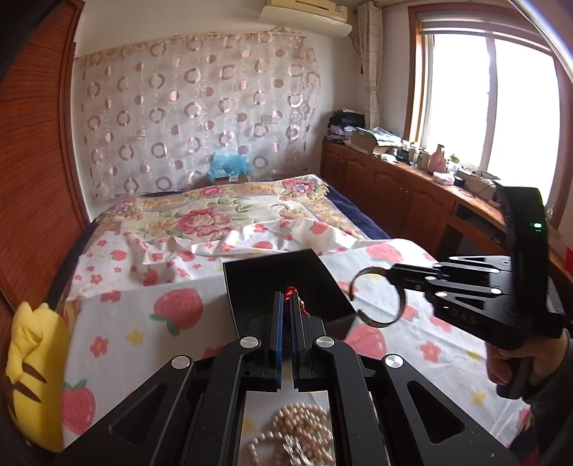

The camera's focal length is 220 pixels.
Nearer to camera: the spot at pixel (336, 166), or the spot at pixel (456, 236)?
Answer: The spot at pixel (456, 236).
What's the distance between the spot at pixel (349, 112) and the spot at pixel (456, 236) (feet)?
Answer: Somewhere around 4.9 ft.
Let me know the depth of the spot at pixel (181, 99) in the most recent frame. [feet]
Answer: Close to 4.7 ft.
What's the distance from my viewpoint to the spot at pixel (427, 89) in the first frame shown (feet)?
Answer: The depth is 4.3 ft.
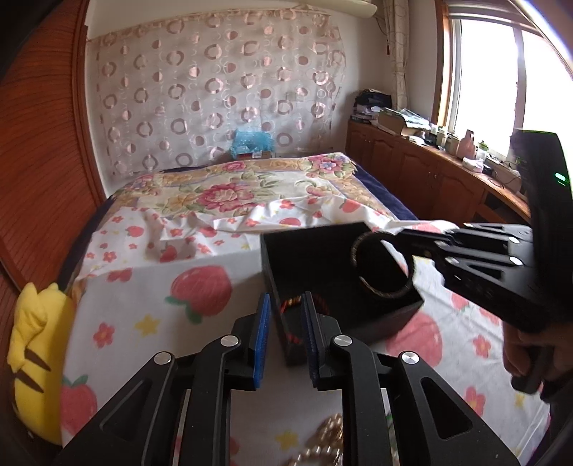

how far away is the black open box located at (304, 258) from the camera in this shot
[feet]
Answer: Somewhere near 0.8 ft.
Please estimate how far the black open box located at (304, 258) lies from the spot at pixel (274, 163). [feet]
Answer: Approximately 3.6 ft.
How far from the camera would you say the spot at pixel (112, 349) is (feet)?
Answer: That's 0.5 ft.
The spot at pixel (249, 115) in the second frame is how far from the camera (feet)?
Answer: Its depth is about 5.6 ft.
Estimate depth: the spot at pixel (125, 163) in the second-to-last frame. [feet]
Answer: Looks like 4.9 ft.
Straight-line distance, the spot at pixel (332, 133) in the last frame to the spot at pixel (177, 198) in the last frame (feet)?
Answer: I'd say 5.4 ft.
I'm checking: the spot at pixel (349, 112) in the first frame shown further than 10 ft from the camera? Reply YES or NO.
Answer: NO
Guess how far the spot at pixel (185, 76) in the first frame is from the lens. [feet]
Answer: About 4.3 ft.
